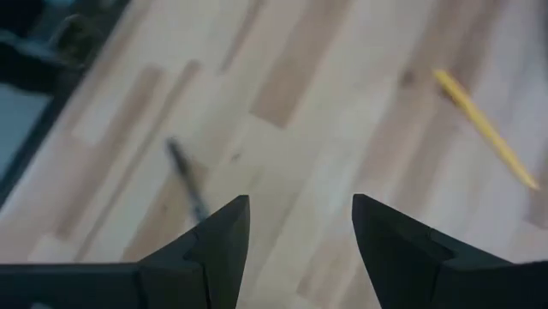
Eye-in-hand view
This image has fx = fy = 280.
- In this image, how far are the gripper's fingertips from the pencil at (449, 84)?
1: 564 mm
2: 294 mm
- 2
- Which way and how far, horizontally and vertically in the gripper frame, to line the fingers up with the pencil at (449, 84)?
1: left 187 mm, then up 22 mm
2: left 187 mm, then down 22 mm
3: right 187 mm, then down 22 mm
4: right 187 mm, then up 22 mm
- 4
